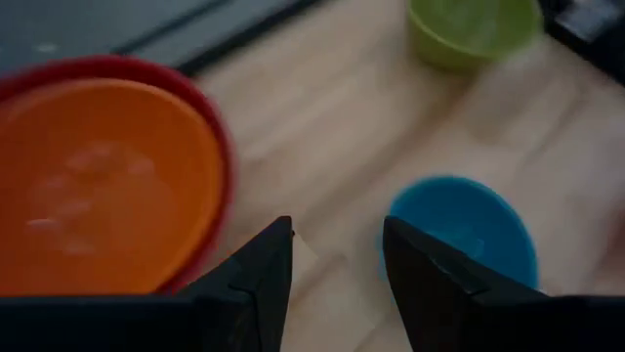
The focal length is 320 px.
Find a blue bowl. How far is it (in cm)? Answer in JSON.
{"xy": [447, 204], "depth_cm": 34.1}
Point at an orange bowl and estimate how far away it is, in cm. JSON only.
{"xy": [115, 159], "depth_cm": 30.2}
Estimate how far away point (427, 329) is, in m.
0.08
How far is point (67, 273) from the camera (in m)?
0.24
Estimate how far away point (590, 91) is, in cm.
48.3
